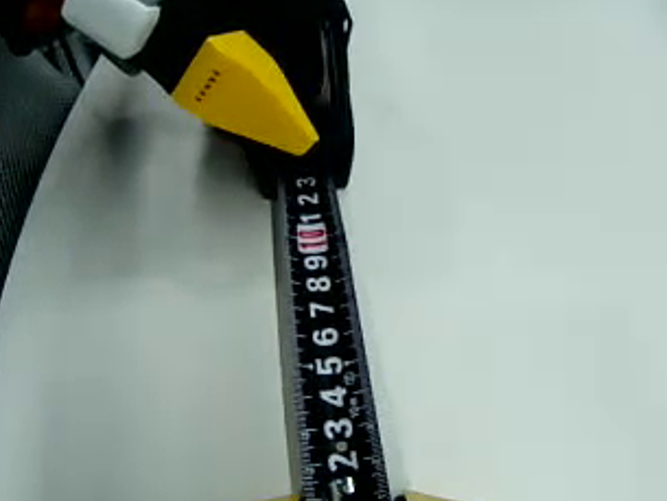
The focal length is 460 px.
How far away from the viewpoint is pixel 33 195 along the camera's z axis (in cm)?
23.5

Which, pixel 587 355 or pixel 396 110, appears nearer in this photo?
pixel 587 355

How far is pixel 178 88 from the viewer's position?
5.56 inches

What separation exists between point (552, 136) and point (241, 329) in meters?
0.172

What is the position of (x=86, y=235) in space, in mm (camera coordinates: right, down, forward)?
(-113, -8, 192)

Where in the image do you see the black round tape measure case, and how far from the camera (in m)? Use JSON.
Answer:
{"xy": [324, 29], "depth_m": 0.156}

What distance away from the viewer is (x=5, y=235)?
21.1cm

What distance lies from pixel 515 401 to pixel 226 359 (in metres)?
0.097

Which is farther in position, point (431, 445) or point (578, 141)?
point (578, 141)

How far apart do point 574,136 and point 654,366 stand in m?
0.124

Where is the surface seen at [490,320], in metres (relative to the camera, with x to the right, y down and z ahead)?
(0.055, 0.024, 0.154)

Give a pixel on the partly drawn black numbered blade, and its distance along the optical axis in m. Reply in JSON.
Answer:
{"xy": [324, 335], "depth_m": 0.143}

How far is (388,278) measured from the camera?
16.7cm

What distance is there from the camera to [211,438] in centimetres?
13.5

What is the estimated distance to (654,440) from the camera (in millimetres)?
120

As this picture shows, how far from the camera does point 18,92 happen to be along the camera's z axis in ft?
0.774

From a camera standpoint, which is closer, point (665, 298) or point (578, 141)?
point (665, 298)

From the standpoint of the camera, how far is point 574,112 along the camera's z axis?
8.70 inches

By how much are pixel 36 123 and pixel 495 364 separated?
0.291 meters
